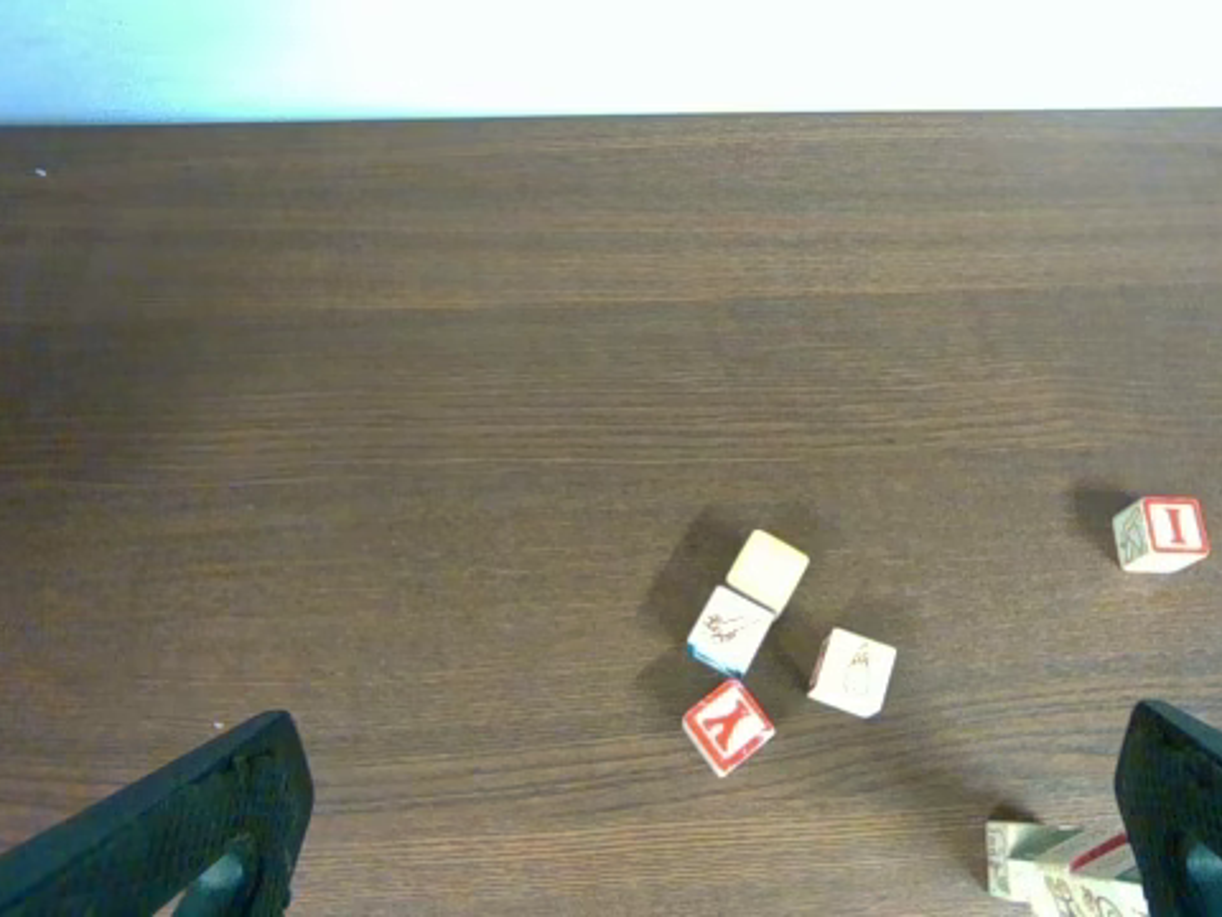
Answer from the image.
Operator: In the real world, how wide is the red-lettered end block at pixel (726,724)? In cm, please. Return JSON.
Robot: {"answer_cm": 3.3}
